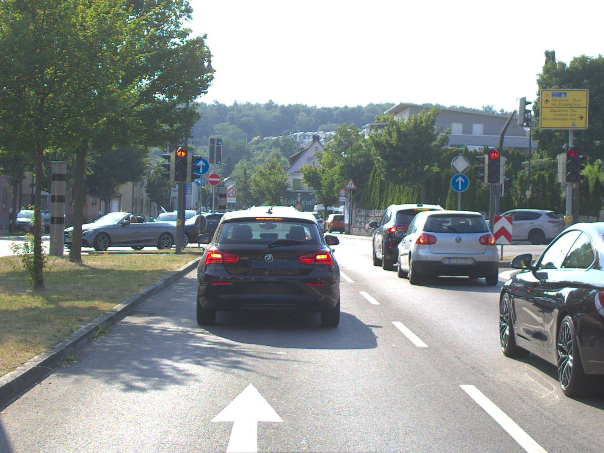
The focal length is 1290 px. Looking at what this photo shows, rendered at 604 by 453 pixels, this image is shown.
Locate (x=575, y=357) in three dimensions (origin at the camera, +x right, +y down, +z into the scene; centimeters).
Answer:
(216, 103, 1027)

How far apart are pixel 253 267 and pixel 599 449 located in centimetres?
752

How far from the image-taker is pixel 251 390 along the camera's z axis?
34.6 feet

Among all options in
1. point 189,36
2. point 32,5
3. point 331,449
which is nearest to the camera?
point 331,449

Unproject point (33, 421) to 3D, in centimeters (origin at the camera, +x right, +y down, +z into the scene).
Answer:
(-184, 133, 887)

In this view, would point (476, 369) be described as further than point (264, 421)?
Yes

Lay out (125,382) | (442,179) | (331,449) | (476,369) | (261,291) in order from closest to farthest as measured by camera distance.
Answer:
(331,449) < (125,382) < (476,369) < (261,291) < (442,179)

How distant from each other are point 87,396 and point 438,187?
68958 millimetres

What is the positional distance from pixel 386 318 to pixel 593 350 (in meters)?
8.32

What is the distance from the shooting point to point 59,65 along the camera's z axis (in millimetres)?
18522

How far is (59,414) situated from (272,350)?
450 centimetres

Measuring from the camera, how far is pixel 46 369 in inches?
426

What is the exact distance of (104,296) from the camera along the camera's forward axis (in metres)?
18.6

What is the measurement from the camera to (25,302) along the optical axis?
56.9 feet

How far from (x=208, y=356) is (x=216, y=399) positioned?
2650mm

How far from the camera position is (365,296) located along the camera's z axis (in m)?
21.4

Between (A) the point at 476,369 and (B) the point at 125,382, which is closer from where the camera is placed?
(B) the point at 125,382

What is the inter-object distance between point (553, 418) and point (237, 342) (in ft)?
17.9

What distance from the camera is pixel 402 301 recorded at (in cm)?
2079

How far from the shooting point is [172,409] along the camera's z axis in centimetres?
948

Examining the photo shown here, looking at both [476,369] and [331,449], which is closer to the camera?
[331,449]

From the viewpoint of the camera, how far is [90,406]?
960 cm

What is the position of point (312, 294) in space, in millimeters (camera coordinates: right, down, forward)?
(124, 797, 15271)
